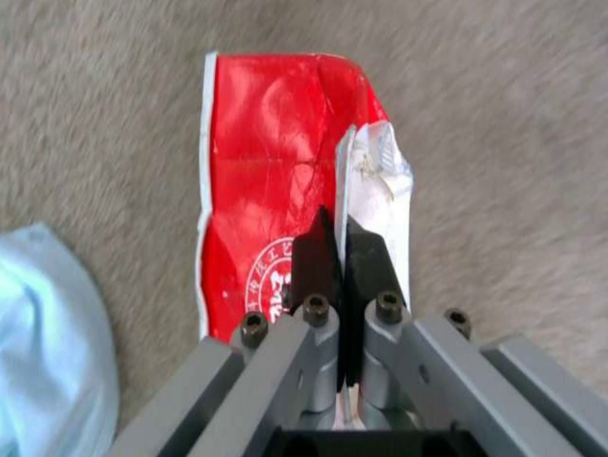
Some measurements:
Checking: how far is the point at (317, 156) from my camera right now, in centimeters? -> About 14 cm from the camera.
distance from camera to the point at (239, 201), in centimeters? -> I'd say 15 cm.
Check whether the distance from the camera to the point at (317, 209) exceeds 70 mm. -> Yes
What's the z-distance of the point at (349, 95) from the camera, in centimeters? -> About 14 cm.
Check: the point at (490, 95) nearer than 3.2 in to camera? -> No
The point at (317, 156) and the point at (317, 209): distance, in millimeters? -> Best guess: 18 mm.
